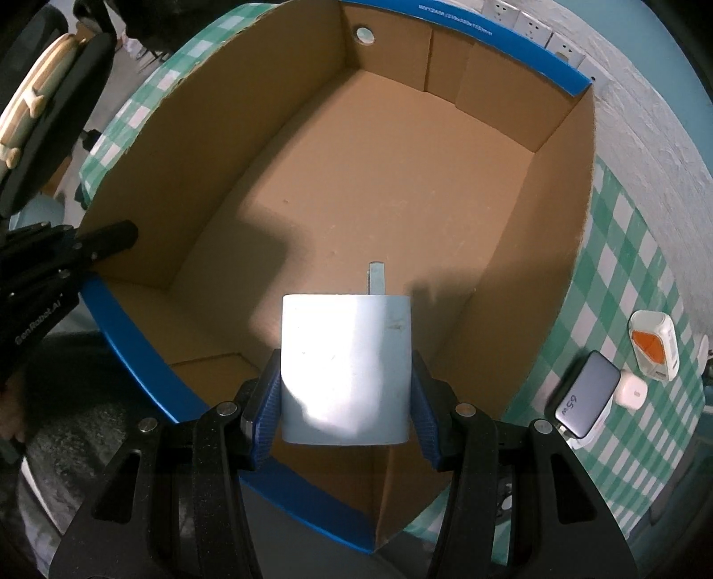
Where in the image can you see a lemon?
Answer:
I don't see the lemon anywhere in the frame.
The white charger at (345, 369) — depth?
Answer:
9.3 cm from the camera.
